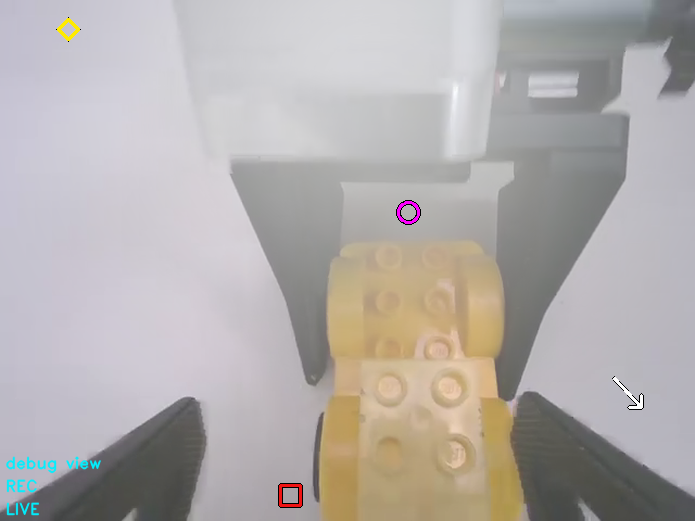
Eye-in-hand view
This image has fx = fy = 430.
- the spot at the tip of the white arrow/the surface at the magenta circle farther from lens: The surface at the magenta circle.
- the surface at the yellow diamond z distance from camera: 24.6 cm.
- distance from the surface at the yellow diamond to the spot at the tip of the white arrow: 34.0 cm.
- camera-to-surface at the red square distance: 13.8 cm.
